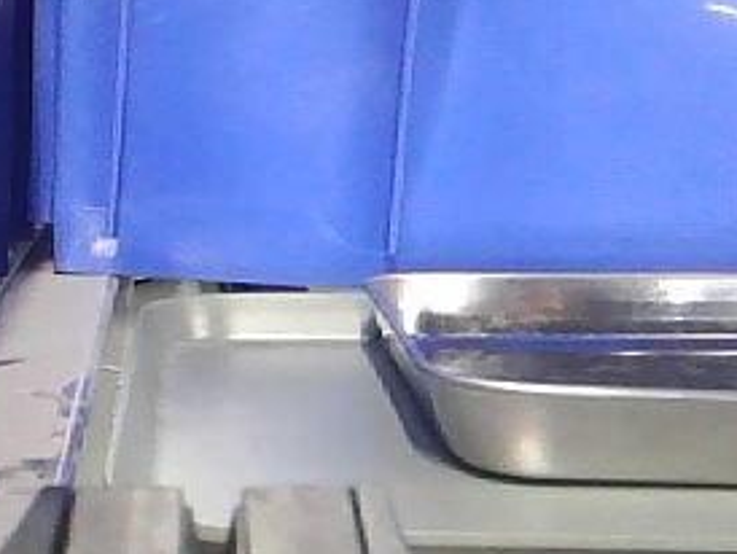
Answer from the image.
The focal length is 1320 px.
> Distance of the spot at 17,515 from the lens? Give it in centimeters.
Roughly 26.8 cm.
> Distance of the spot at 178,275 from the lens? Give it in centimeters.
Roughly 48.6 cm.
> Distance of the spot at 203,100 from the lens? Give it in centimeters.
Roughly 47.4 cm.
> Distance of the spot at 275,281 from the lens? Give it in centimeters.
Roughly 49.2 cm.
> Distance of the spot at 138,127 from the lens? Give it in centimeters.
Roughly 47.3 cm.
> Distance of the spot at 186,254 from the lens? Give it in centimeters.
Roughly 48.6 cm.
